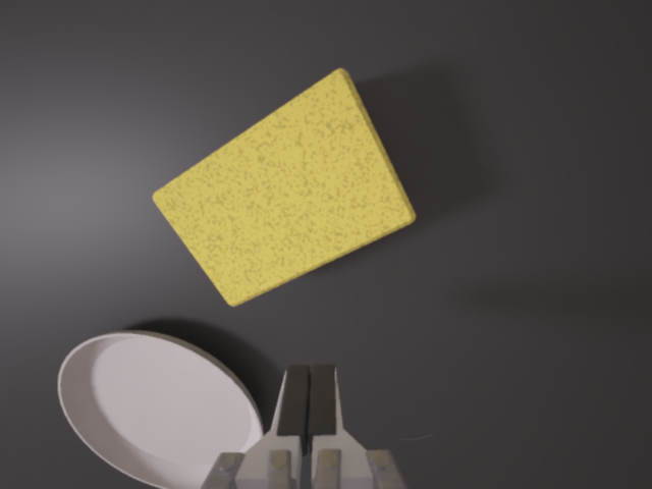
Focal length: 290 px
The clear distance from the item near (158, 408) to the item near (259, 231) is 5.9 centimeters.
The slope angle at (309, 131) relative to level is 0°.
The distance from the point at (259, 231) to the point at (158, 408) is 18.9 centimeters.
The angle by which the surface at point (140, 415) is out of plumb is 90°.
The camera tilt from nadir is 21°.
